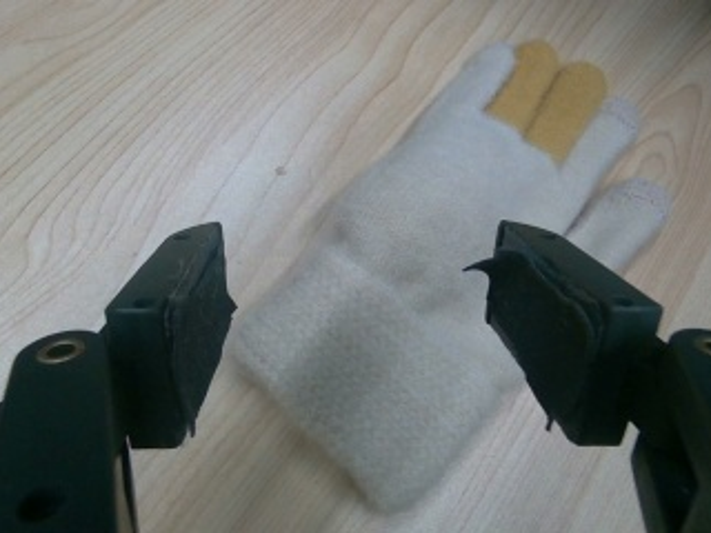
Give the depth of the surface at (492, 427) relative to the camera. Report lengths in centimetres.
Maybe 16.3 centimetres.
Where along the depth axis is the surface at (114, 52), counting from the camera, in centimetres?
Close to 19.6 centimetres.
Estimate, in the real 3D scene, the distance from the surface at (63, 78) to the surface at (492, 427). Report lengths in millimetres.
roughly 211 millimetres
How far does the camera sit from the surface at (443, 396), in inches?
Roughly 6.4 inches from the viewpoint.
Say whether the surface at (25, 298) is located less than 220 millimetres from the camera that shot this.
yes
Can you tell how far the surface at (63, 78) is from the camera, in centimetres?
I'd say 18.8 centimetres.
